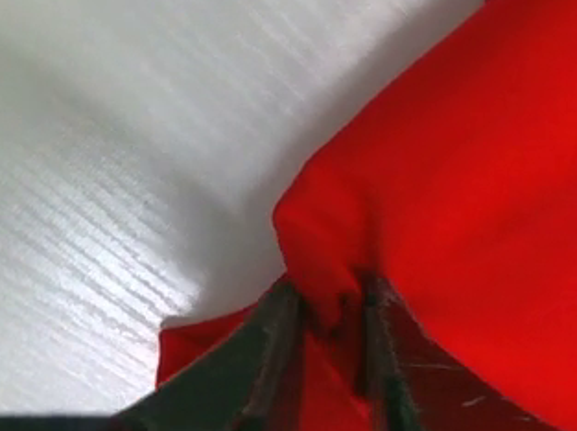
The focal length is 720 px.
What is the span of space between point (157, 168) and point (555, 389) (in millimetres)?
98

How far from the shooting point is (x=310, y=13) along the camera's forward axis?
0.130m

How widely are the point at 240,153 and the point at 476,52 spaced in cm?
4.8

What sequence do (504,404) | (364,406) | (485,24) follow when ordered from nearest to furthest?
(504,404) < (485,24) < (364,406)

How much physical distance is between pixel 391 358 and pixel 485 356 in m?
0.060

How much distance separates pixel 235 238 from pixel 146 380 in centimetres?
3.9

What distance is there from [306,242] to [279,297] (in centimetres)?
1.5

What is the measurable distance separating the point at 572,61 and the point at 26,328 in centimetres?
12.0

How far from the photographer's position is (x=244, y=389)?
0.089 metres

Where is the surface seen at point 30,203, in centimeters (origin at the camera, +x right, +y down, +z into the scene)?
(-4.9, -0.2, 14.1)

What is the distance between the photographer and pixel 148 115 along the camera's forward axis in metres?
0.135

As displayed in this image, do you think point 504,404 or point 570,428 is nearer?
point 504,404

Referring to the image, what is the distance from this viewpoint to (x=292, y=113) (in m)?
0.137

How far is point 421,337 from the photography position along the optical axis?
0.353 ft

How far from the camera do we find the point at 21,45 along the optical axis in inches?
5.04

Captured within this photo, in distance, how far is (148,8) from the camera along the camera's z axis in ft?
0.417

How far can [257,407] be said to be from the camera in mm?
83

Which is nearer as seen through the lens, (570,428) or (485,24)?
(485,24)

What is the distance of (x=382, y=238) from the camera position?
0.455 feet

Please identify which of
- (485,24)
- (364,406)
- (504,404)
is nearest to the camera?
(504,404)

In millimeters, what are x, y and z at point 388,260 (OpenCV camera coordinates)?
(20, 9, 140)

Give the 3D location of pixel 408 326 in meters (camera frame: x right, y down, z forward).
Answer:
(0.019, 0.017, 0.112)

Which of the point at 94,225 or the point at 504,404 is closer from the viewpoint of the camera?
the point at 504,404
